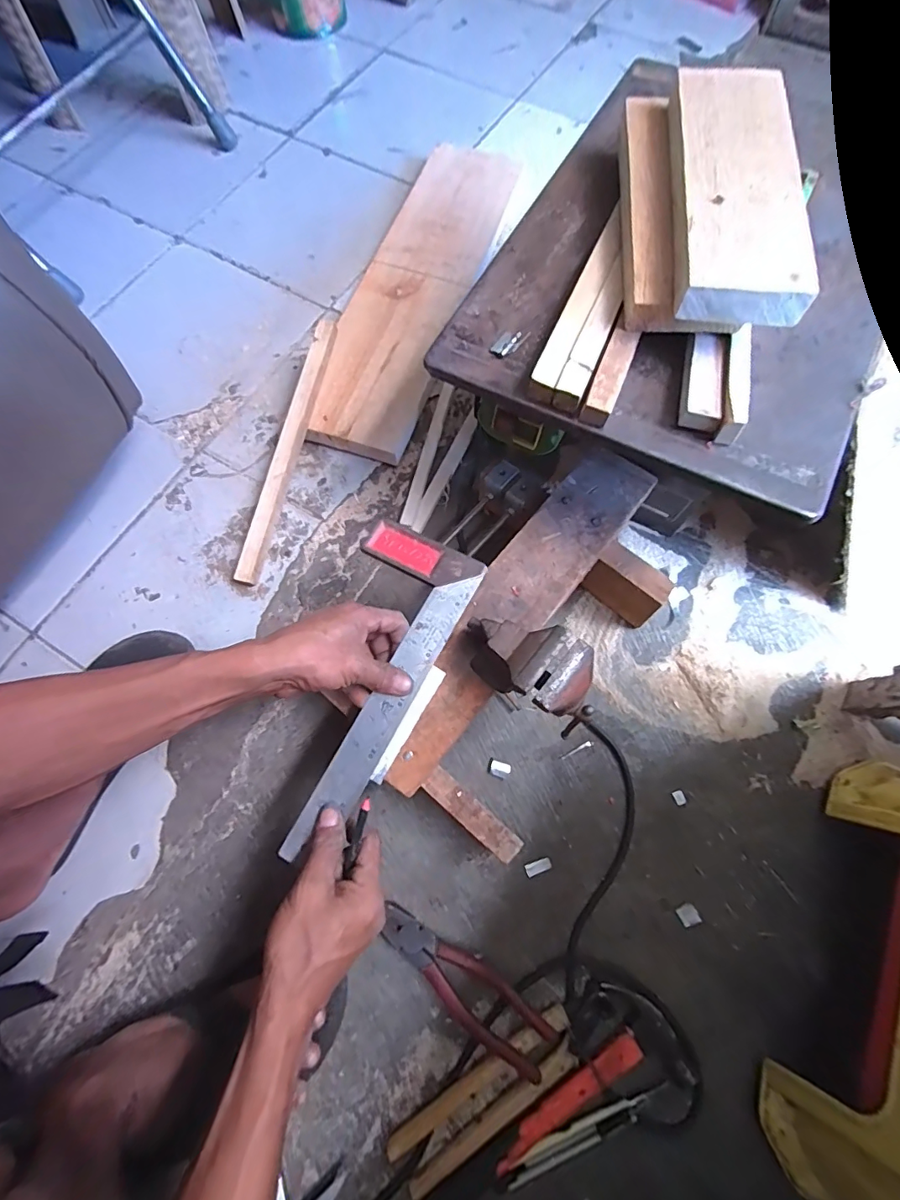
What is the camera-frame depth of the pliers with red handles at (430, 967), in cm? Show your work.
Edges: (384, 924), (541, 1077)
Physical span across the line of sight ≈ 20.2 cm
Span in the image = √((541 - 384)² + (1077 - 924)²) = 219 px
Focal length ≈ 480 px
Depth = focal length · physical span / span in the image = 480 · 20.2 / 219 = 44.3 cm
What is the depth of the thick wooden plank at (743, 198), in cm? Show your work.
Edges: (743, 67), (751, 326)
Physical span across the line of sight ≈ 20.2 cm
Span in the image = √((751 - 743)² + (326 - 67)²) = 259 px
Depth = focal length · physical span / span in the image = 480 · 20.2 / 259 = 37.4 cm
